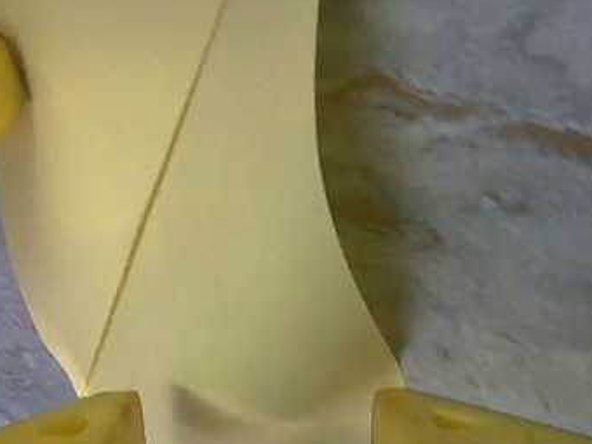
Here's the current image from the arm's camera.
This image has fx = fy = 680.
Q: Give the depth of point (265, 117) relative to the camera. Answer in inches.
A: ~3.3 in
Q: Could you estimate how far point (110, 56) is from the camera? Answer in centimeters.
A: ~9.5 cm
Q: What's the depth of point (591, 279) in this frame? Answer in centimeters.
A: ~6.9 cm
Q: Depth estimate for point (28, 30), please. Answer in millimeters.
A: ~105 mm
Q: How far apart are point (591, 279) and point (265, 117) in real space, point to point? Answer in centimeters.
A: ~4.0 cm
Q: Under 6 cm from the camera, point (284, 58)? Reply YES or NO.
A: NO
